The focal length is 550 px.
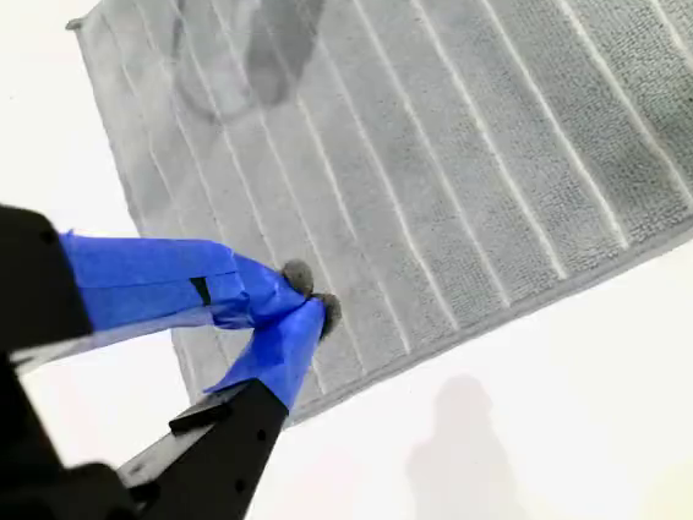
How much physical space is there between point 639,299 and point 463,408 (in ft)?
0.271

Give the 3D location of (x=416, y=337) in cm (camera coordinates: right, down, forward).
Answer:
(3.1, 3.4, 24.7)

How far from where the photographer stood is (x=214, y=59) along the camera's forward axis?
306mm

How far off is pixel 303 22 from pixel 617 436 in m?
0.234

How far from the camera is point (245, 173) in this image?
29.4cm

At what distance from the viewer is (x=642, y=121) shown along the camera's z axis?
7.99 inches

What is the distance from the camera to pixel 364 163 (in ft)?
0.851

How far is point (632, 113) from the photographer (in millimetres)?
205

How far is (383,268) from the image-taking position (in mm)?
254

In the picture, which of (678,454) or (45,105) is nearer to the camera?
(678,454)

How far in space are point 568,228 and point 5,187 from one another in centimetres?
37.2

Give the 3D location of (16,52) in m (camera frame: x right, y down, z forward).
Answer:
(-0.230, -0.145, 0.388)

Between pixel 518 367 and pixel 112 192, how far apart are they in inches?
10.15

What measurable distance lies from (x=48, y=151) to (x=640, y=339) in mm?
363

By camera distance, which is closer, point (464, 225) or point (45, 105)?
point (464, 225)

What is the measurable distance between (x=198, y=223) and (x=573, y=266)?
195 millimetres

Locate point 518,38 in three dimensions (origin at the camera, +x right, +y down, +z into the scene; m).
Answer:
(0.071, -0.092, 0.227)

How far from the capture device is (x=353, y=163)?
0.262 metres

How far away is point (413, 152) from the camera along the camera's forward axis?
248 millimetres

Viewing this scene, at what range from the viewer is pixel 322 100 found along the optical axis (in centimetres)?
27.1
